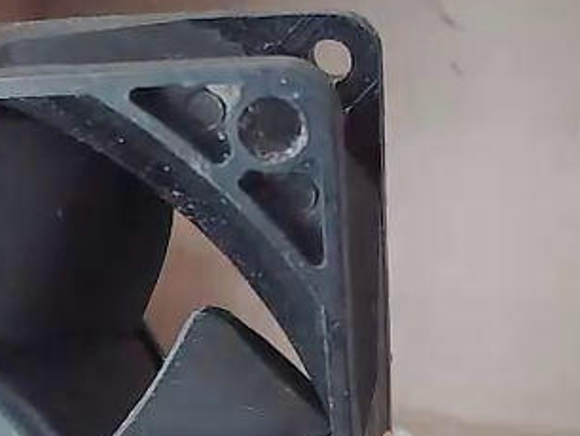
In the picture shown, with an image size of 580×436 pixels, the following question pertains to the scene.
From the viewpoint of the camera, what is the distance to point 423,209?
0.252 meters

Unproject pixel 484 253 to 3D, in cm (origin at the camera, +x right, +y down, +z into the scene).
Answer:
(4.7, 0.8, 25.0)

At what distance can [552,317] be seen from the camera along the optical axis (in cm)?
24.8

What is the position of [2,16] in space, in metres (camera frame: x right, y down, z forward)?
(-0.073, -0.052, 0.250)

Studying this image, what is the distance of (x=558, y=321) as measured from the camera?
0.247 meters

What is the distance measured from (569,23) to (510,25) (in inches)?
0.55

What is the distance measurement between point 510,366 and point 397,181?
0.054m

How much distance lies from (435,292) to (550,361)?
0.033m

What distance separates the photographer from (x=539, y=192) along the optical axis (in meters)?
0.242

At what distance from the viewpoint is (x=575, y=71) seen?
0.766 ft

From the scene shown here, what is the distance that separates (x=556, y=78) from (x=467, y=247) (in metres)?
0.047

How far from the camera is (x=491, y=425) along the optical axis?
258 millimetres

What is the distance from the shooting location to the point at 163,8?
263 millimetres

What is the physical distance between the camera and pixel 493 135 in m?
0.243

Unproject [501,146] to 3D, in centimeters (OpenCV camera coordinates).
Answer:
(5.0, -1.7, 24.3)

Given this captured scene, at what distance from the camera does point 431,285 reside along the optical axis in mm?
256
